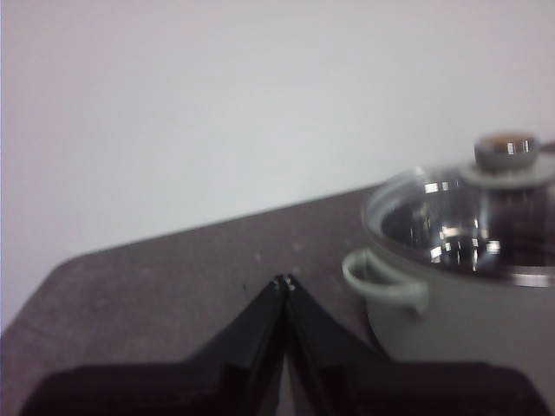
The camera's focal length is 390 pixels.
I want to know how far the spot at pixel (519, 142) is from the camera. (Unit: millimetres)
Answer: Around 304 millimetres.
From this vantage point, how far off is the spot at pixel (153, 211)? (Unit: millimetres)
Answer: 771 millimetres or so.
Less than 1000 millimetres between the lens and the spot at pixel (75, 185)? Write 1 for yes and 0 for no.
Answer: 1
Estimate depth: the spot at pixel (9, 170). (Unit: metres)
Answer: Roughly 0.69 metres.
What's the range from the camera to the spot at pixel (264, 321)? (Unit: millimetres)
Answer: Roughly 97 millimetres.
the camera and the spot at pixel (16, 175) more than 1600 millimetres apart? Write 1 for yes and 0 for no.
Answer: 0
